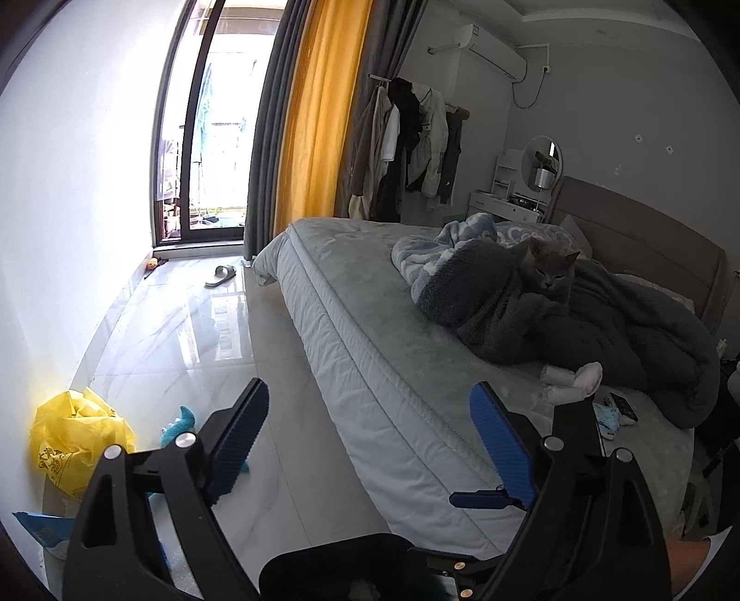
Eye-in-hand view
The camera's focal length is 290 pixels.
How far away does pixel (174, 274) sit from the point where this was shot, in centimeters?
Pixel (174, 274) sits about 147.0 centimeters away.

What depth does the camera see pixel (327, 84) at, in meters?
1.417 meters.

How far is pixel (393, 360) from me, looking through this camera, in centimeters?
Roughly 43.6 centimeters.

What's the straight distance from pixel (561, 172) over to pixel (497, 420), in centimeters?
It comes to 268.2 centimeters.

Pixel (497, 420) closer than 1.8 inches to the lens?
No

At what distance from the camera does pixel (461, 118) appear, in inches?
I'd estimate 69.5 inches.

